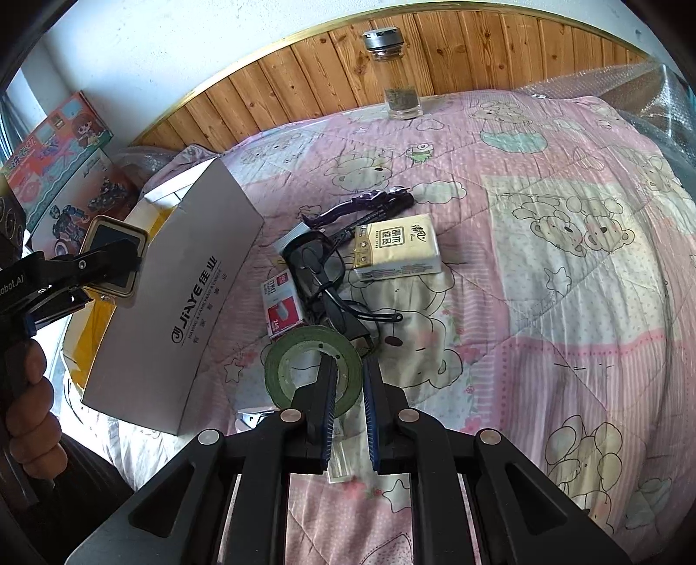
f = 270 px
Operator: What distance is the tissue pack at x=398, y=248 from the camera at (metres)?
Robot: Approximately 0.221 metres
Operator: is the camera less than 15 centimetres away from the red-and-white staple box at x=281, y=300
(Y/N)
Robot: N
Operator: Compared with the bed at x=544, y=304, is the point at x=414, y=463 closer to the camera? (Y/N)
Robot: Y
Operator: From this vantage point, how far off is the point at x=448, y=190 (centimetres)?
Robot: Approximately 27.6 centimetres
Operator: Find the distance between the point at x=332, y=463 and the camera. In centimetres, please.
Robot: Approximately 16.8 centimetres
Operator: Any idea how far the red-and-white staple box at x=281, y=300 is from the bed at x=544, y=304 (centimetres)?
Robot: Approximately 23.4 centimetres
